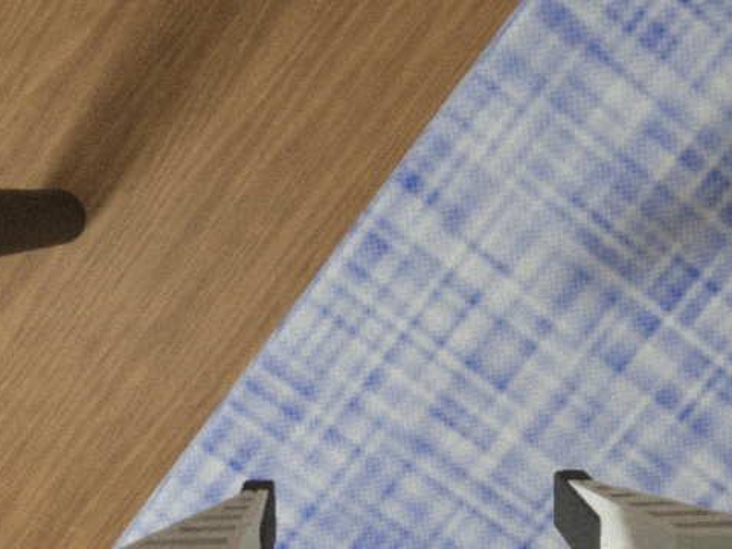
Question: What's the z-distance of pixel (x=728, y=441) from the camera?
A. 11.2 centimeters
B. 15.8 centimeters
C. 31.1 centimeters
D. 22.2 centimeters
Answer: D

Question: Let me know the depth of pixel (x=590, y=57).
A. 12.5 centimeters
B. 20.0 centimeters
Answer: B

Question: Figure out whether pixel (x=258, y=141) or pixel (x=555, y=20) is nearer the camera.
A. pixel (x=258, y=141)
B. pixel (x=555, y=20)
Answer: B

Question: How far is it from pixel (x=728, y=441) over to pixel (x=195, y=232)?
A. 179.2 centimeters
B. 88.7 centimeters
Answer: B

